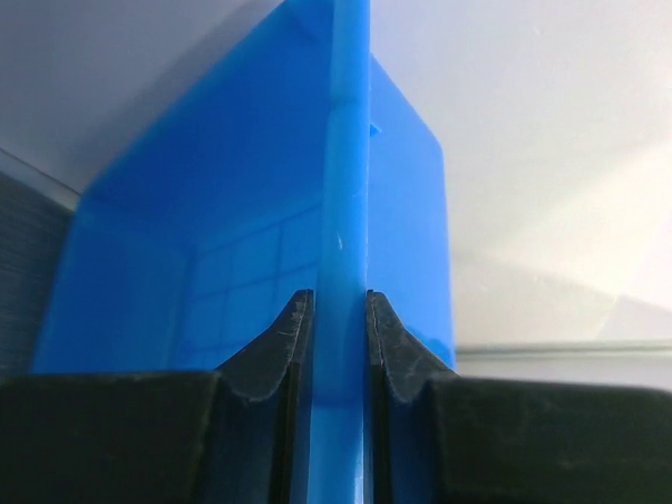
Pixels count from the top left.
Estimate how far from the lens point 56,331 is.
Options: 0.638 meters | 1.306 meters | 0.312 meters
0.312 meters
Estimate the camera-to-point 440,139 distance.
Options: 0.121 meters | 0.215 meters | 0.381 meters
0.381 meters
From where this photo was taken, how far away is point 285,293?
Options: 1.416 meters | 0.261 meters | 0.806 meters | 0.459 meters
0.261 meters
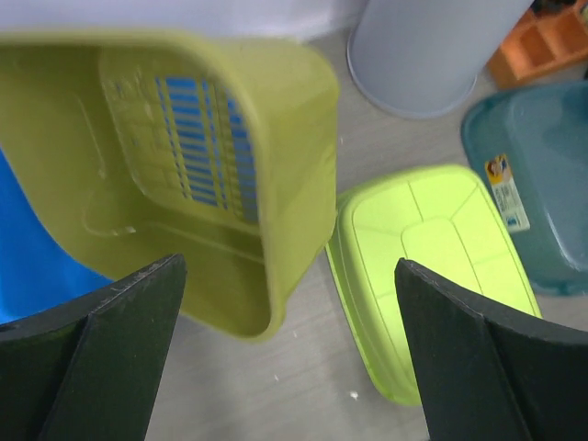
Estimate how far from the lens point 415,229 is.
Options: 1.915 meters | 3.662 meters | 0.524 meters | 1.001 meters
0.524 meters
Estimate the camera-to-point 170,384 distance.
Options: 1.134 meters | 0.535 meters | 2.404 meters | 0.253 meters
0.535 meters
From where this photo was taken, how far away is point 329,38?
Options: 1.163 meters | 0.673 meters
0.673 meters
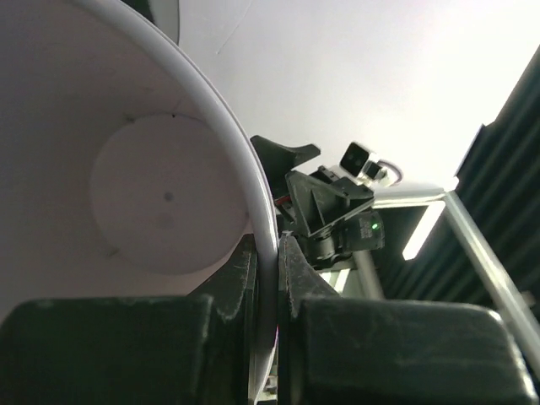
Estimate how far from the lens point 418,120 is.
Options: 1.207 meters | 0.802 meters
0.802 meters
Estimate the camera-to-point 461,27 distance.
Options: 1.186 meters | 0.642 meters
0.642 meters
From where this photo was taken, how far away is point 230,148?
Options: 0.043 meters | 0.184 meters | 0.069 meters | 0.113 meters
0.113 meters
